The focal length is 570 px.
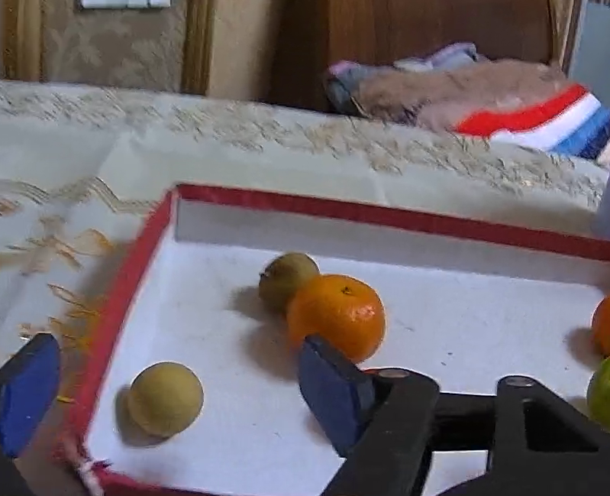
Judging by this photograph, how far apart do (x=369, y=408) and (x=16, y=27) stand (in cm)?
83.7

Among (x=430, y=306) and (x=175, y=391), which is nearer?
(x=175, y=391)

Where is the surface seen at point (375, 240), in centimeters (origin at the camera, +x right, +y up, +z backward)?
(4.2, 0.4, -34.0)

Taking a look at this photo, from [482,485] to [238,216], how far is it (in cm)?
26.5

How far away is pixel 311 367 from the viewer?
135 millimetres

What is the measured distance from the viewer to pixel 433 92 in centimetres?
117.5

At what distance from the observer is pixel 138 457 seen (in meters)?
0.191

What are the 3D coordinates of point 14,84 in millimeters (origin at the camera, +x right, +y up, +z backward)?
(-310, 177, -542)

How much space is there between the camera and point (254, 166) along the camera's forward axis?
0.447 meters

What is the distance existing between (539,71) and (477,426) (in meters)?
1.999

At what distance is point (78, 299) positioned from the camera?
0.847 feet

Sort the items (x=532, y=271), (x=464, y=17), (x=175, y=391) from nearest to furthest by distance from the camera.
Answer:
(x=175, y=391) < (x=532, y=271) < (x=464, y=17)

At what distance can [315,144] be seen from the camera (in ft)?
1.733

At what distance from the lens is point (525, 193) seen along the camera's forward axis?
521 mm

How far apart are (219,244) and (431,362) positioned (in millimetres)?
137

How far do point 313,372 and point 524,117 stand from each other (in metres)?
1.320

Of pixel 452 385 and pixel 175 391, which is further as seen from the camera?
pixel 452 385

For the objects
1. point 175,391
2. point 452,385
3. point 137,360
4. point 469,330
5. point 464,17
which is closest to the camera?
point 175,391

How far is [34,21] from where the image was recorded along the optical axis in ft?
2.438

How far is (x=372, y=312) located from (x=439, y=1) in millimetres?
1524

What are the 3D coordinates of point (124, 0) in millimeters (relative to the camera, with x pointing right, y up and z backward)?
(-289, 413, -854)

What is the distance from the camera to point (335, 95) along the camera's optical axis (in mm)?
1154

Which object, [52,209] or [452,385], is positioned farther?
[52,209]
